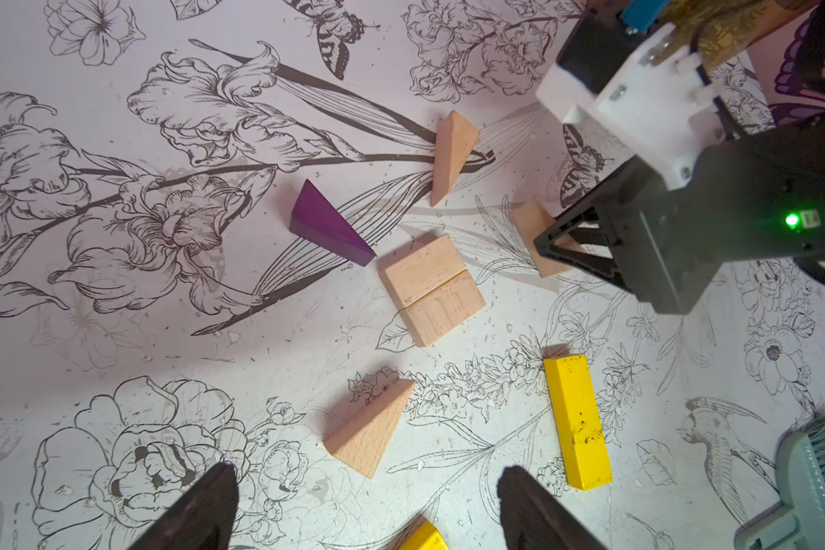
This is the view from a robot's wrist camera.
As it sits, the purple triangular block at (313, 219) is 30 mm tall.
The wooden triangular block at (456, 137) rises 30 mm from the table.
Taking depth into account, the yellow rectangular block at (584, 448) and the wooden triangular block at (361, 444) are 180 mm apart.
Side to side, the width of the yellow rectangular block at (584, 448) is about 34 mm.
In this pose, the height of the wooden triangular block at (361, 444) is 30 mm.
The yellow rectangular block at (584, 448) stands 15 mm high.
